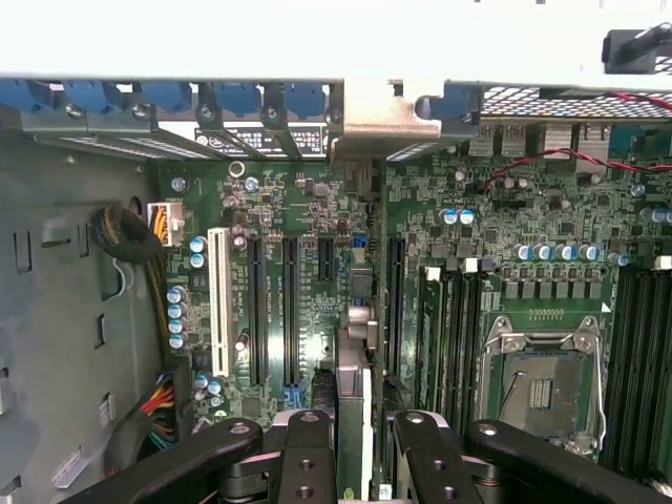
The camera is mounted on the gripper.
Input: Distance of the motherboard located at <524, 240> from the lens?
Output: 24.6 centimeters
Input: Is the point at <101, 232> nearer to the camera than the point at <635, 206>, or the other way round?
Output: The point at <101, 232>
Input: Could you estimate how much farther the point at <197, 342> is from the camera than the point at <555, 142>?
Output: 3.7 centimeters
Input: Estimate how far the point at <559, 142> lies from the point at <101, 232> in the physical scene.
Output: 22.4 centimeters
